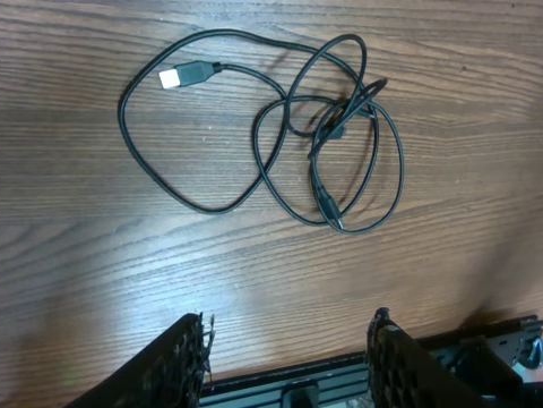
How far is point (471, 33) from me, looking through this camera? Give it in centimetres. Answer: 34.9 cm
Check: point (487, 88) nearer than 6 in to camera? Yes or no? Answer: No
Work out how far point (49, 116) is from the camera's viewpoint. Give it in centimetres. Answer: 28.1 cm
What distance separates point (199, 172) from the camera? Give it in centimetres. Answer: 32.7 cm
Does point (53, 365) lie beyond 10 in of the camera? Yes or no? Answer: Yes
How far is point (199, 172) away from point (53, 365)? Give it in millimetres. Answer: 231 mm
